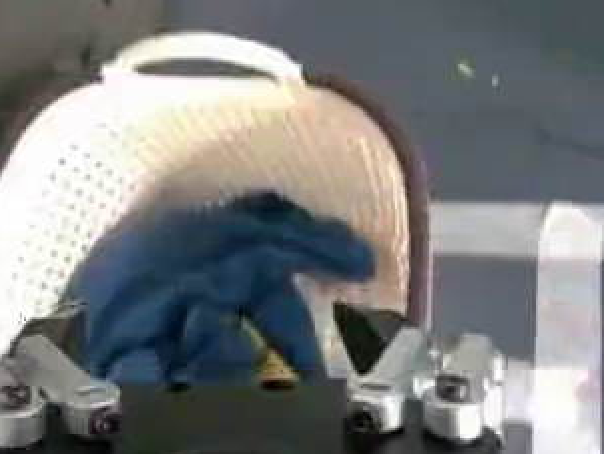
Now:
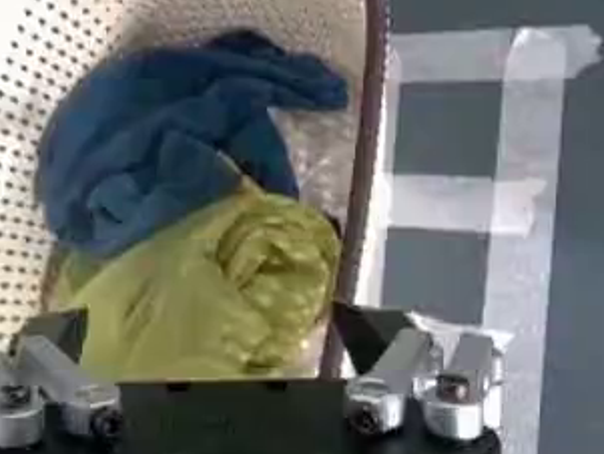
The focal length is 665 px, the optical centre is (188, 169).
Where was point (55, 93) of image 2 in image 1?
[78, 248]
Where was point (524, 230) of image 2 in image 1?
[569, 424]
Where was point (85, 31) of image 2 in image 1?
[108, 190]
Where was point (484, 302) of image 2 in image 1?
out of view
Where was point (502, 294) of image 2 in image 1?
out of view
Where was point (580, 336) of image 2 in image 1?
out of view
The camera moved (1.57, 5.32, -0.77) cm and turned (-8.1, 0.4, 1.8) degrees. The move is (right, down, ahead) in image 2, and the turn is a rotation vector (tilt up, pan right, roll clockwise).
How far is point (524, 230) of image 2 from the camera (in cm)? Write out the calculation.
Same point in image 1: (569, 424)
Lens distortion: small
Without the rotation = (569, 424) rotated by (8.1, -0.4, -1.8) degrees = (553, 309)
Parallax in y = 309 - 230 = 79 px
Pixels from centre = 309 - 169 = 140 px
Depth = (focal length × move down - pixels from centre × move ahead) / parallax = (665 × 5.32 - 140 × (-0.77)) / 79 = (3537.8 - (-107.8)) / 79 = 3645.6 / 79 = 46.1 cm
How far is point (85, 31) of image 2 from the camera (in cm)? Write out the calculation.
Same point in image 1: (108, 190)
Lens distortion: small
Without the rotation = (108, 190) rotated by (8.1, -0.4, -1.8) degrees = (102, 98)
Parallax in y = 98 - 31 = 67 px
Pixels from centre = 98 - 169 = -71 px
Depth = (focal length × move down - pixels from centre × move ahead) / parallax = (665 × 5.32 - (-71) × (-0.77)) / 67 = (3537.8 - 54.67) / 67 = 3483.13 / 67 = 52.0 cm
